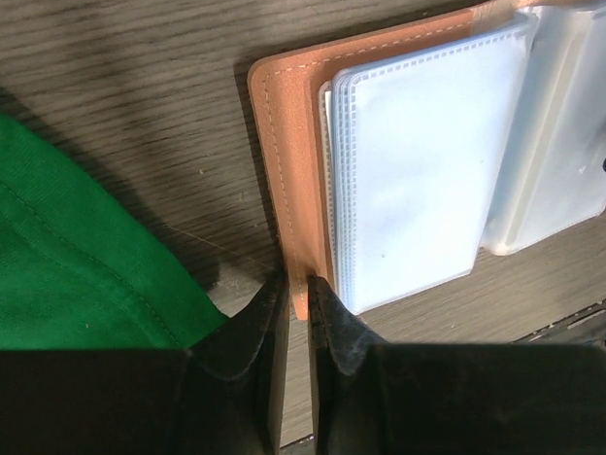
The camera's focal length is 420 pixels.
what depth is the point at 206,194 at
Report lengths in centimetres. Around 11.5 centimetres.
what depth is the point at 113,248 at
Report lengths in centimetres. Around 10.6 centimetres.
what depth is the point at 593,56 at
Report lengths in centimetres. Around 11.7 centimetres.
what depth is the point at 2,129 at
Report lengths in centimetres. Around 8.0 centimetres.
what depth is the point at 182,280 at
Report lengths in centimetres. Around 11.9 centimetres.
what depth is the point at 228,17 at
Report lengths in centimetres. Around 8.9 centimetres.
